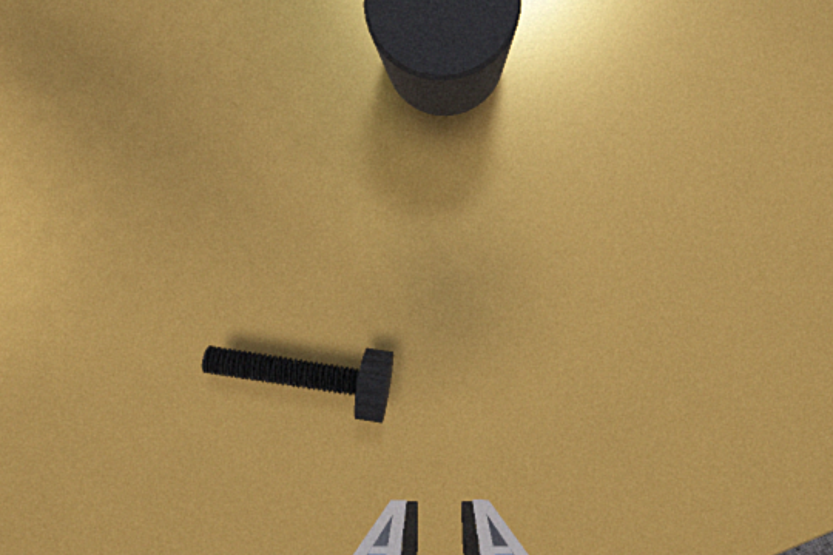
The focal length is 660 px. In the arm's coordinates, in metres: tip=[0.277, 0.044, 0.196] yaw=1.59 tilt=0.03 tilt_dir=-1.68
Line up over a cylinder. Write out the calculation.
Cylinder: at (443, 16)
Spot straight below the gripper: (445, 381)
Gap right in the image ≈ 0.001 m
Gap up in the image ≈ 0.112 m
Image right, in the arm's axes = (cos(yaw), sin(yaw)) = (cos(1.59), sin(1.59)) = (-0.019, 1.000)
Image up, in the arm's axes = (-sin(yaw), cos(yaw)) = (-1.000, -0.019)
Move = gap right × image right + gap up × image up = 0.001 × (-0.019, 1.000) + 0.112 × (-1.000, -0.019) = (-0.112, -0.001) m
New position = tip + move = (0.277, 0.044) + (-0.112, -0.001) = (0.165, 0.043) m
Distance to move = √((-0.112)² + (-0.001)²) = 0.112 m
Lined up before moving (within 0.02 m)? 0.112 ≥ 0.02, so no
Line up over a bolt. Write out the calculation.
Bolt: at (312, 375)
Spot straight below the gripper: (445, 381)
Gap right in the image ≈ -0.045 m
Gap up in the image ≈ 0.006 m
Image right, in the arm's axes = (cos(yaw), sin(yaw)) = (cos(1.59), sin(1.59)) = (-0.019, 1.000)
Image up, in the arm's axes = (-sin(yaw), cos(yaw)) = (-1.000, -0.019)
Move = gap right × image right + gap up × image up = -0.045 × (-0.019, 1.000) + 0.006 × (-1.000, -0.019) = (-0.005, -0.045) m
New position = tip + move = (0.277, 0.044) + (-0.005, -0.045) = (0.272, -0.001) m
Distance to move = √((-0.005)² + (-0.045)²) = 0.045 m
Lined up before moving (within 0.02 m)? 0.045 ≥ 0.02, so no
